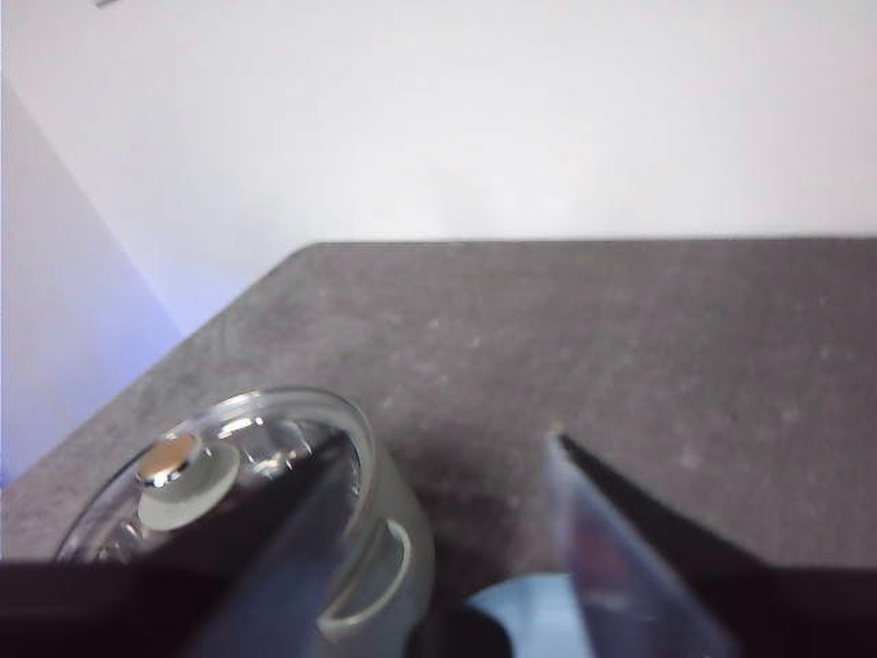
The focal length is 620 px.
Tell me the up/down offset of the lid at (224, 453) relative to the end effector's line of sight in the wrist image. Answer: Down by 15.6cm.
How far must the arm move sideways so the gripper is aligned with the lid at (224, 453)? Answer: Left by 15.0cm.
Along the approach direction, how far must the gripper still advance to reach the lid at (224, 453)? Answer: 24.1cm.
